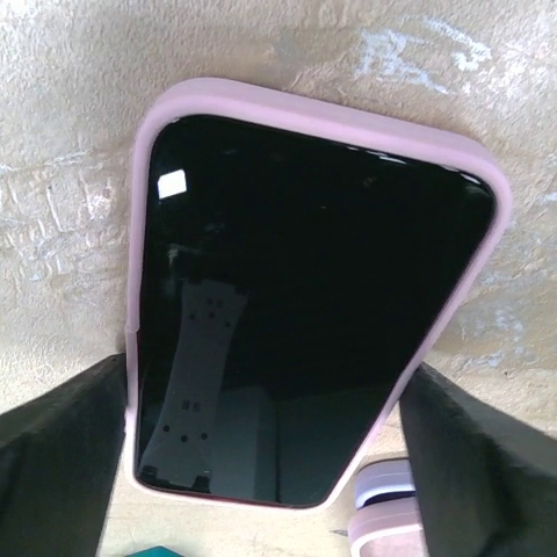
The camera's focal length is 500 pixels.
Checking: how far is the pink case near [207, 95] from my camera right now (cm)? ~8.9 cm.
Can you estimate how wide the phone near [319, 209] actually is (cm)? ~7.5 cm.
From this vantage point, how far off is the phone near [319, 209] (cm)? ~10.1 cm.
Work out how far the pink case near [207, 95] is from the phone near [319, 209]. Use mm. ~31 mm.
